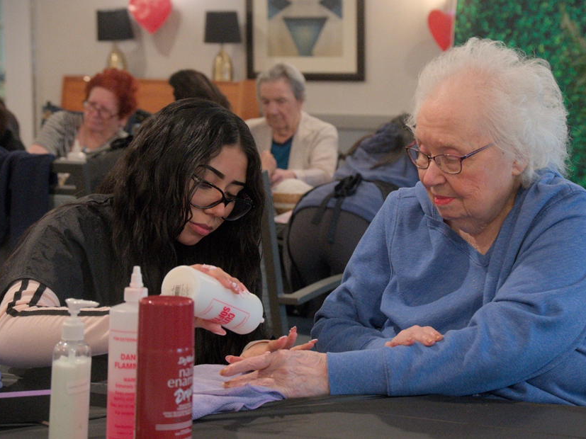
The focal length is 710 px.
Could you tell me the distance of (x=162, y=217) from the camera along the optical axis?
60.1 inches

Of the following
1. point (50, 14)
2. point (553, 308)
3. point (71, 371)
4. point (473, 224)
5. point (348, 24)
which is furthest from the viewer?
point (50, 14)

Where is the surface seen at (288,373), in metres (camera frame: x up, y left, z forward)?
(-0.27, 0.01, 1.25)

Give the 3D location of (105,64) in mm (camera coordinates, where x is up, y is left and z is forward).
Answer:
(1544, 1871, 7180)

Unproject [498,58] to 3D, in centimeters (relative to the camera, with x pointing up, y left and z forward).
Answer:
(32, -41, 141)

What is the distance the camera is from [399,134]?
3187 mm

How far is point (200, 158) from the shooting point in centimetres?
150

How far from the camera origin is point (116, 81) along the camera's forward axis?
447cm

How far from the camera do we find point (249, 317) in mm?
1163

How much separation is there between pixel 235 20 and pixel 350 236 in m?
3.98

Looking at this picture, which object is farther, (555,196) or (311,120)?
(311,120)

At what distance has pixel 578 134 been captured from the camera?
185 inches

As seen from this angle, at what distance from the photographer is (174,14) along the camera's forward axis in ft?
22.4

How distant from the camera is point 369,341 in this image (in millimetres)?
1469

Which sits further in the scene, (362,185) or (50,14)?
(50,14)

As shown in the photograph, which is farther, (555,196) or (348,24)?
(348,24)

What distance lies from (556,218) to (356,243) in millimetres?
1596

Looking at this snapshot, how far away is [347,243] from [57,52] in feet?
18.0

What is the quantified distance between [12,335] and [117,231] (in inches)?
13.4

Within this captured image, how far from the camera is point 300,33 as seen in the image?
6442 mm

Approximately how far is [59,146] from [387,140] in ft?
8.12

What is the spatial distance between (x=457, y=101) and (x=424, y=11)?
501 centimetres

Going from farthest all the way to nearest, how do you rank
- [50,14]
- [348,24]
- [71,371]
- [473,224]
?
[50,14]
[348,24]
[473,224]
[71,371]
